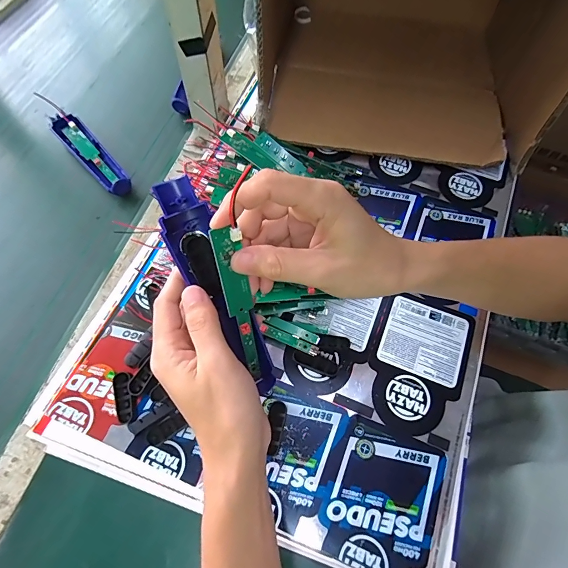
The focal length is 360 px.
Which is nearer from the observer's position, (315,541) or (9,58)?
(315,541)

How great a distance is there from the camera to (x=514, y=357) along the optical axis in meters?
0.815

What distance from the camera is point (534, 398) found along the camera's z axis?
39.5 centimetres

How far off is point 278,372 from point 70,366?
204mm

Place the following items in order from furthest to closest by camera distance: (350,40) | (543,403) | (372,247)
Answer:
(350,40)
(543,403)
(372,247)

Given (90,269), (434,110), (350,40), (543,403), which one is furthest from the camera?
(350,40)

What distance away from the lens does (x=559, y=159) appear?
2.887 feet

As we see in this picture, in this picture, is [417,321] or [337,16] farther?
[337,16]

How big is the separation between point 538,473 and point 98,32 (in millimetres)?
871

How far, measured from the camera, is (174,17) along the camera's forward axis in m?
0.387

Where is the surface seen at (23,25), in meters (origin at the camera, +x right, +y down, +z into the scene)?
(-0.448, -0.446, 0.637)

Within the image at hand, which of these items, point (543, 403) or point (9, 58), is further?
point (9, 58)

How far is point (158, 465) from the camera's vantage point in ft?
1.082

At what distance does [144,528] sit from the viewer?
12.49 inches

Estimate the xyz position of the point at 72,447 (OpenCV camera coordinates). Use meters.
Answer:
(-0.189, 0.147, 0.331)

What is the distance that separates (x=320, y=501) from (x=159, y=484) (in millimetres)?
144

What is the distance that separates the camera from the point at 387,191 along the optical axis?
462mm

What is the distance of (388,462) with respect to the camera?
32.9 centimetres

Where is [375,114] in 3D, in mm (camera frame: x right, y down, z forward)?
(151, -278, 584)

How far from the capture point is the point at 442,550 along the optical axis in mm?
299

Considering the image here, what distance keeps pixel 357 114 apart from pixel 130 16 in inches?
17.25

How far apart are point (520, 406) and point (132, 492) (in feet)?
1.376

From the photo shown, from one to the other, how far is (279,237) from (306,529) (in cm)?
25.1
